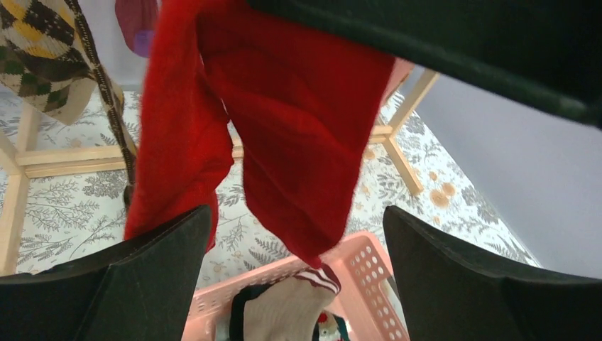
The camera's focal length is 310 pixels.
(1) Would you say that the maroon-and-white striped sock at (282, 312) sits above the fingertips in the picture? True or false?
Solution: False
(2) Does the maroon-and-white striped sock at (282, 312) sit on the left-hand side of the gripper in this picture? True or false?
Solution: True
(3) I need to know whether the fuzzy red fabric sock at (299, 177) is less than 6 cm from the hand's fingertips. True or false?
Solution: True
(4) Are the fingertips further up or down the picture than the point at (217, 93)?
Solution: Down
